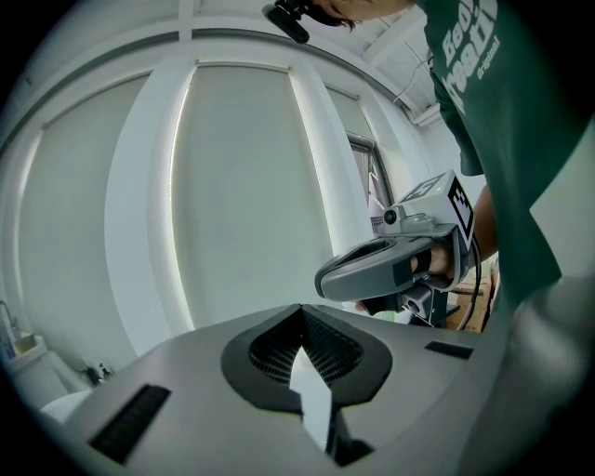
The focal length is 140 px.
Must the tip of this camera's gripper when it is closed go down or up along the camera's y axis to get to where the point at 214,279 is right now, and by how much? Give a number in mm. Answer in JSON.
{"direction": "down", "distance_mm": 113}

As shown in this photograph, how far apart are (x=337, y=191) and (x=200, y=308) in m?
0.813

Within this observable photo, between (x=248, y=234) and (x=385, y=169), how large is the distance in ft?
4.341

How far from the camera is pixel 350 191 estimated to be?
23.94 inches

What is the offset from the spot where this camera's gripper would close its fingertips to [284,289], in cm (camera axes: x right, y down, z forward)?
(-7.4, 18.2, 51.1)

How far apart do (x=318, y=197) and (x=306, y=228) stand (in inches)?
7.43

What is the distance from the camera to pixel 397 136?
0.944m

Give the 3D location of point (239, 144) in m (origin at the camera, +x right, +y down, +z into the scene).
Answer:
(-0.292, -0.466, 0.587)

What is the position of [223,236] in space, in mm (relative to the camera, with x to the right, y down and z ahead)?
(-309, -8, 538)

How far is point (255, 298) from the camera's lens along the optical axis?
0.568m

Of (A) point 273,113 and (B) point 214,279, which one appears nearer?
(B) point 214,279

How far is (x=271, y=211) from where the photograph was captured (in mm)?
629

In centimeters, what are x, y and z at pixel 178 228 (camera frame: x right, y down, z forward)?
(-48.3, -4.1, 46.0)

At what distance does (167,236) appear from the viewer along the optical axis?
0.414 meters

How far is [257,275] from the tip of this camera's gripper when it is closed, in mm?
518

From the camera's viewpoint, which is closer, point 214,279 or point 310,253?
point 214,279

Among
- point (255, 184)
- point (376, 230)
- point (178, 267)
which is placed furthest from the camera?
point (376, 230)

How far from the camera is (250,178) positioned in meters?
0.601

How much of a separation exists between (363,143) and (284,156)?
0.891 m

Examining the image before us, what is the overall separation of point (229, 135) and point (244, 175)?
0.818 feet

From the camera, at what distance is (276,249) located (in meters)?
0.623

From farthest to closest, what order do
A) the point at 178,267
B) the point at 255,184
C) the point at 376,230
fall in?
the point at 376,230 > the point at 255,184 > the point at 178,267

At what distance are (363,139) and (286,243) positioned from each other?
1168 millimetres

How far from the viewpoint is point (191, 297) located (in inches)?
18.07

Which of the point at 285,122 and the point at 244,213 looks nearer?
the point at 244,213

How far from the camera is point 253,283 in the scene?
0.571 meters

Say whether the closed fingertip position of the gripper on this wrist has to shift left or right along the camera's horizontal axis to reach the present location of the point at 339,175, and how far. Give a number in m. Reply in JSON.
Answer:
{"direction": "right", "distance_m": 0.194}
